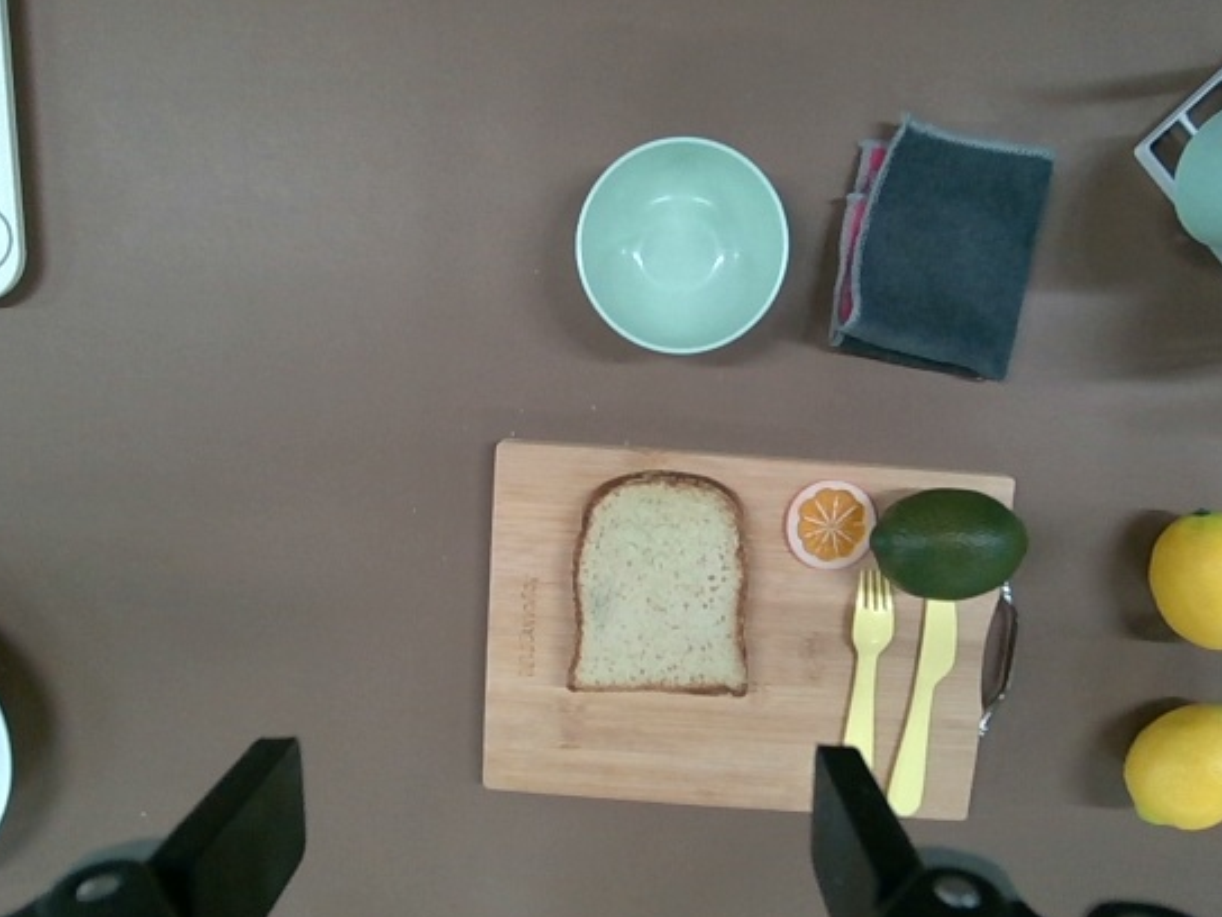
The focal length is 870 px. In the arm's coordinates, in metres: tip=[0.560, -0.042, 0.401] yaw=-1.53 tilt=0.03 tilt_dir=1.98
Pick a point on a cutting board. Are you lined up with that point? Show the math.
Cutting board: at (625, 747)
Where the gripper would land: (619, 463)
Gap right in the picture ≈ 0.001 m
Gap up in the picture ≈ -0.195 m
Picture right, in the arm's axes = (cos(yaw), sin(yaw)) = (cos(-1.53), sin(-1.53)) = (0.041, -0.999)
Picture up, in the arm's axes = (-sin(yaw), cos(yaw)) = (0.999, 0.041)
Move = gap right × picture right + gap up × picture up = 0.001 × (0.041, -0.999) + (-0.195) × (0.999, 0.041) = (-0.195, -0.009) m
Goal = tip + move = (0.560, -0.042) + (-0.195, -0.009) = (0.365, -0.051) m
Length of the move = √((-0.195)² + (-0.009)²) = 0.195 m
Lined up (within 0.02 m)? 0.195 ≥ 0.02, so no
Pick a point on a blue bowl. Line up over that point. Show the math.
Blue bowl: at (679, 241)
Where the gripper would land: (619, 463)
Gap right in the picture ≈ 0.040 m
Gap up in the picture ≈ 0.137 m
Picture right, in the arm's axes = (cos(yaw), sin(yaw)) = (cos(-1.53), sin(-1.53)) = (0.041, -0.999)
Picture up, in the arm's axes = (-sin(yaw), cos(yaw)) = (0.999, 0.041)
Move = gap right × picture right + gap up × picture up = 0.040 × (0.041, -0.999) + 0.137 × (0.999, 0.041) = (0.139, -0.034) m
Goal = tip + move = (0.560, -0.042) + (0.139, -0.034) = (0.699, -0.076) m
Length of the move = √(0.139² + (-0.034)²) = 0.143 m
Already lined up (within 0.02 m)? 0.143 ≥ 0.02, so no
